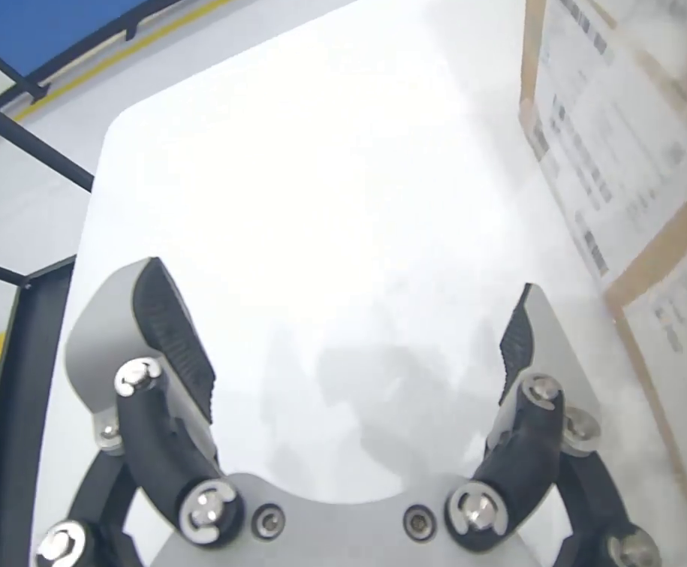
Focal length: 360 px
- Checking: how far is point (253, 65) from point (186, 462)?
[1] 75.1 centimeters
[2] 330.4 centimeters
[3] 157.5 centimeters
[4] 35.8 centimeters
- [4]
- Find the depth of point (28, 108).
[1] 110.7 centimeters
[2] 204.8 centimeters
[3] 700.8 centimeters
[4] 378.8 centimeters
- [2]
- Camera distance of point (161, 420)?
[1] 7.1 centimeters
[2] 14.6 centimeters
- [1]
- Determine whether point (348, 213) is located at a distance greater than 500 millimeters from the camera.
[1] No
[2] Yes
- [1]
